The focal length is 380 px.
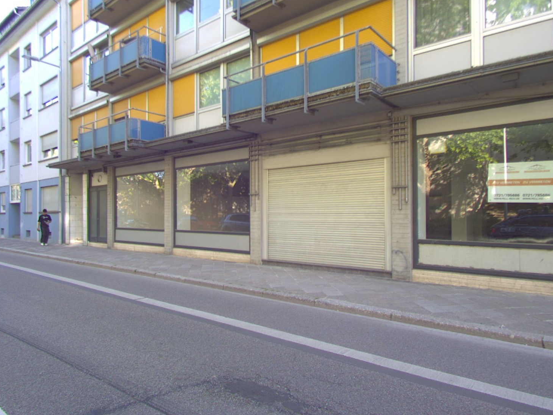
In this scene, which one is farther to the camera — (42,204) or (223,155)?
(42,204)

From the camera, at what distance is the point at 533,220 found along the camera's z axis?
18.7 meters

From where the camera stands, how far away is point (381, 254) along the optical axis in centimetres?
850

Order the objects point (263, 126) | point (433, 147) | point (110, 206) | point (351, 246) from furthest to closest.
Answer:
point (110, 206)
point (263, 126)
point (351, 246)
point (433, 147)

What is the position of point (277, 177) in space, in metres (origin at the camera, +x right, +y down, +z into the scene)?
(0.00, -0.79, 10.25)

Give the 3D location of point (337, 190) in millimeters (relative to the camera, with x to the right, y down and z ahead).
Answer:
(1429, -391, 9115)

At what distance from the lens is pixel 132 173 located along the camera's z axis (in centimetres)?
1451

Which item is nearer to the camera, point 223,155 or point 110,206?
point 223,155

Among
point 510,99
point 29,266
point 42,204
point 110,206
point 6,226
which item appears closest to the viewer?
point 510,99

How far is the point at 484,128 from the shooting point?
24.4 ft

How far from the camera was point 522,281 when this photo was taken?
276 inches

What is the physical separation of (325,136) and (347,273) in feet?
10.6

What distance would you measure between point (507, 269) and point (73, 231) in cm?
1770

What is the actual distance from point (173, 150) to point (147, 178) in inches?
150

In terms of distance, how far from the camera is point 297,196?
9852 mm

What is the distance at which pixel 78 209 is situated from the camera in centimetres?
1799

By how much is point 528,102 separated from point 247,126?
5682 millimetres

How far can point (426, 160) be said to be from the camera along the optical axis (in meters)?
8.63

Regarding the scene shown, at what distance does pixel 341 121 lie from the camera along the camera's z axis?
8997 mm

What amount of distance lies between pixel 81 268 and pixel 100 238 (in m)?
4.99

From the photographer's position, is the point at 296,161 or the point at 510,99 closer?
the point at 510,99

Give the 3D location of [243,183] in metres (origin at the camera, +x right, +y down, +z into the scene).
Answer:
(-1.97, -1.39, 21.88)

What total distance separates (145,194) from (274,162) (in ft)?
28.0
